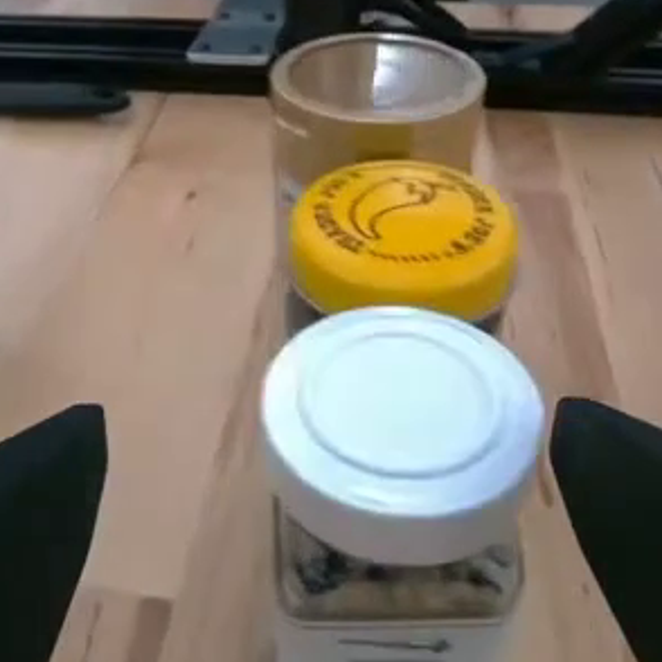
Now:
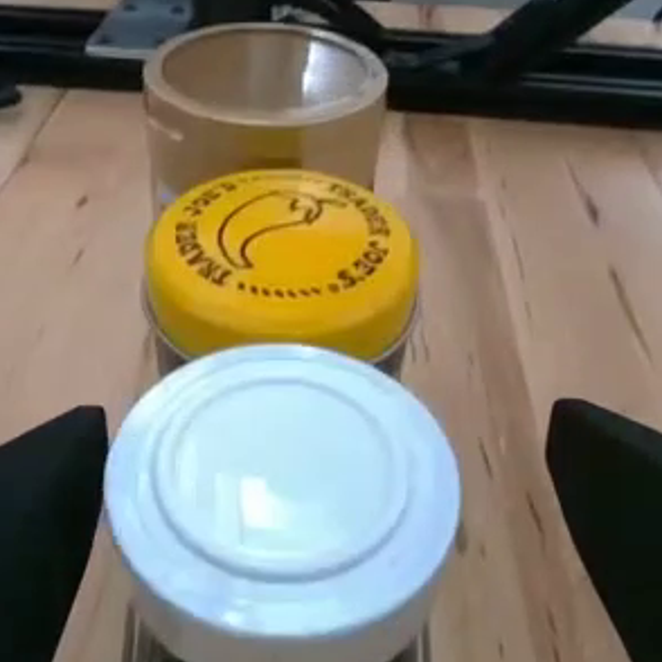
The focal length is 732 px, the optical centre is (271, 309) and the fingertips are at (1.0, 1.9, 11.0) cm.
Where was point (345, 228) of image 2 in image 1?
[455, 207]
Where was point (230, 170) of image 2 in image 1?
[351, 161]
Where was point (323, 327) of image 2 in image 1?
[441, 285]
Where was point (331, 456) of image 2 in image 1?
[439, 394]
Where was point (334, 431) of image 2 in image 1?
[442, 375]
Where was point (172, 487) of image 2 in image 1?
[315, 409]
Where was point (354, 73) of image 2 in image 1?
[455, 75]
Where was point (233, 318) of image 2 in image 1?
[366, 279]
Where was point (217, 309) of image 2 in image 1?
[353, 272]
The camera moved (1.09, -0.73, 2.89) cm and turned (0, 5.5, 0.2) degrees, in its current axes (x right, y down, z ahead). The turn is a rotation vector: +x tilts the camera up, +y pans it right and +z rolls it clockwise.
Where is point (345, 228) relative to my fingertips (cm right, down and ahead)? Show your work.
In image 1: (455, 207)
Lens distortion: small
With the camera's turn undone = (455, 207) rotated by (0, -5.5, -0.2) degrees = (381, 208)
Disparity in x = 381 - 345 = 36 px
Pixels from centre = 381 - 271 = 110 px
Depth = (focal length × move right - pixels from centre × move ahead) / disparity = (732 × 1.09 - 110 × 2.89) / 36 = (797.88 - 317.9) / 36 = 479.98 / 36 = 13.3 cm
Right of the camera = (x - centre x) × depth / focal length = (345 - 271) × 13.3 / 732 = 1.3 cm
Down from the camera = (y - centre y) × depth / focal length = (228 - 309) × 13.3 / 732 = -1.5 cm
Offset = (right, down, depth) - fingertips = (1.3, -1.5, 13.3) - (1.0, 1.9, 11.0) = (0.3, -3.4, 2.3) cm
Between the fingers? no
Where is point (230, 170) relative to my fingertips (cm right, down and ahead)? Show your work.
In image 1: (351, 161)
Lens distortion: small
With the camera's turn undone = (351, 161) rotated by (0, -5.5, -0.2) degrees = (280, 162)
Disparity in x = 280 - 230 = 50 px
Pixels from centre = 280 - 271 = 9 px
Depth = (focal length × move right - pixels from centre × move ahead) / disparity = (732 × 1.09 - 9 × 2.89) / 50 = (797.88 - 26.01) / 50 = 771.87 / 50 = 15.4 cm
Right of the camera = (x - centre x) × depth / focal length = (230 - 271) × 15.4 / 732 = -0.9 cm
Down from the camera = (y - centre y) × depth / focal length = (170 - 309) × 15.4 / 732 = -2.9 cm
Offset = (right, down, depth) - fingertips = (-0.9, -2.9, 15.4) - (1.0, 1.9, 11.0) = (-1.9, -4.8, 4.4) cm
Between the fingers? no
